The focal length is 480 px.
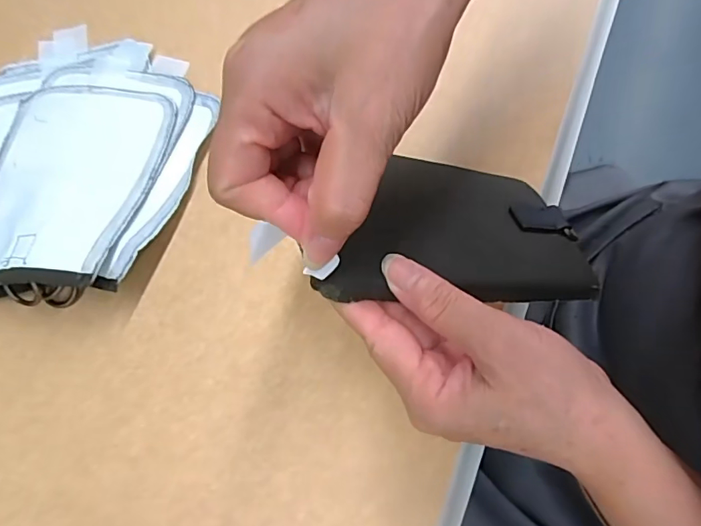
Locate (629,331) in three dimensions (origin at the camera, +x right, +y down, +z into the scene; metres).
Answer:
(0.180, 0.046, 0.309)

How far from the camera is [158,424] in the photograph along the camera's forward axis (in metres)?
0.312

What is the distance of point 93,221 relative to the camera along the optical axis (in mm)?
343

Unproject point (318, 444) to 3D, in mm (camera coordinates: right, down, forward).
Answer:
(-20, 117, 300)

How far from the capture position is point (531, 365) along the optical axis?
191 millimetres

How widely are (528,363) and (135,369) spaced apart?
26.2 centimetres

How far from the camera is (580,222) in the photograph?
1.514 ft

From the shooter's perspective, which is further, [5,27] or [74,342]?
[5,27]

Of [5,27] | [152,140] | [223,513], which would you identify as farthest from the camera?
[5,27]

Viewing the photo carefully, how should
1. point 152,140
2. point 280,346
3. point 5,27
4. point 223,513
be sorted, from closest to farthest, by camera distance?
point 223,513 < point 280,346 < point 152,140 < point 5,27

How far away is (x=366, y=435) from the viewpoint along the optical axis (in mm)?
299

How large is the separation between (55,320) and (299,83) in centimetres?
28.2

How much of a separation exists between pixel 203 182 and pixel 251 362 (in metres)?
0.148

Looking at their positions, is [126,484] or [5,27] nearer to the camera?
[126,484]

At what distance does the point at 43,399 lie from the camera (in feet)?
1.067

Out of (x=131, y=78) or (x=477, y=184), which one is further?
(x=131, y=78)

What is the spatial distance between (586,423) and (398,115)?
0.461 feet

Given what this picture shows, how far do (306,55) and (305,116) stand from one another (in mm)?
19

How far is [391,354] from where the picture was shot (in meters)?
0.214

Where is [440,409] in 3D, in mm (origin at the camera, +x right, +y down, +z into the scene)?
(39, 64, 202)

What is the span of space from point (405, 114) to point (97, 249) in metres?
0.247

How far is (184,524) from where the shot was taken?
28.5 cm

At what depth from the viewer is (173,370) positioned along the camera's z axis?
327 millimetres
